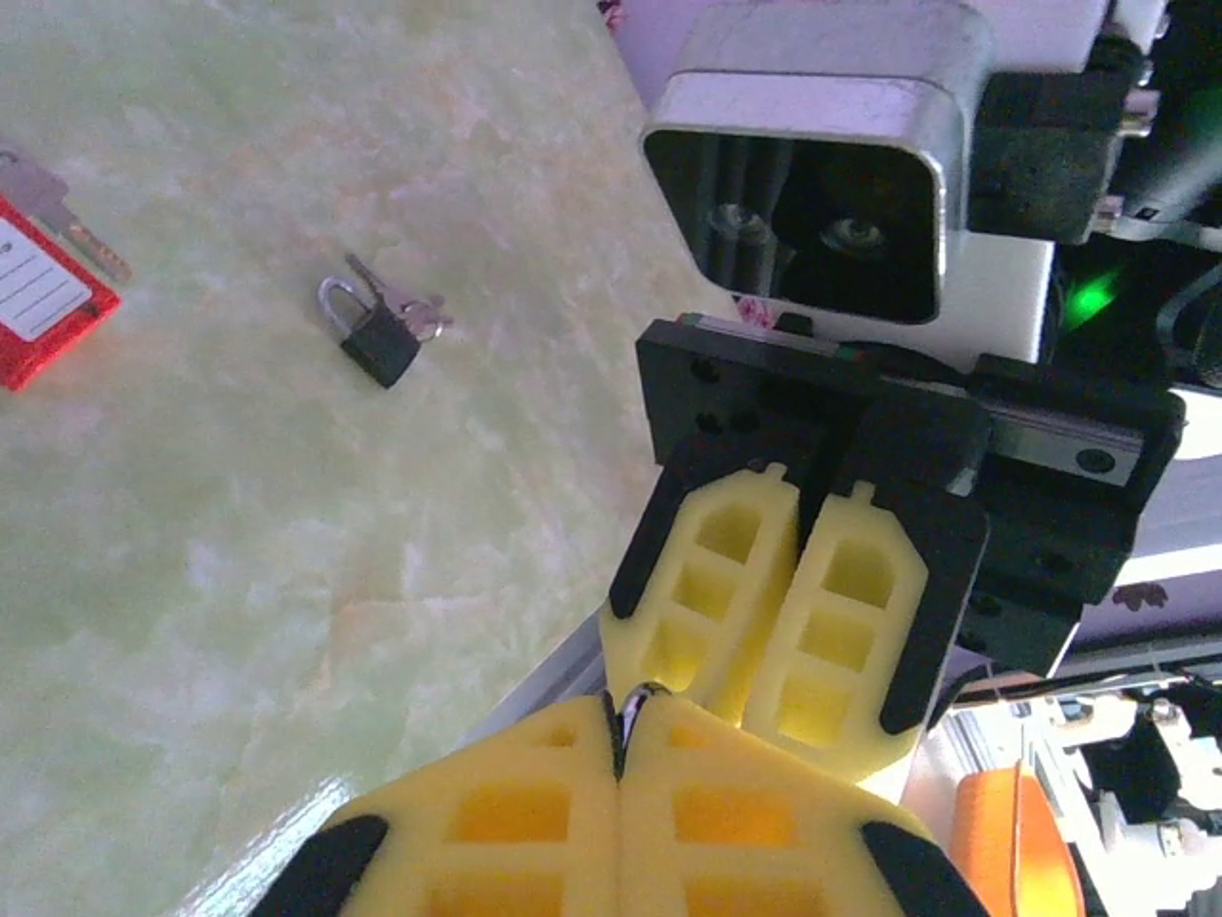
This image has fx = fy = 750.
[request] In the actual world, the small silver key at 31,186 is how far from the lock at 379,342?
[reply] around 131 millimetres
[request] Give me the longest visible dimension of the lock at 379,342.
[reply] around 50 millimetres
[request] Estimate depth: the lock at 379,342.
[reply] around 334 millimetres
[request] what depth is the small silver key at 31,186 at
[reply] around 248 millimetres
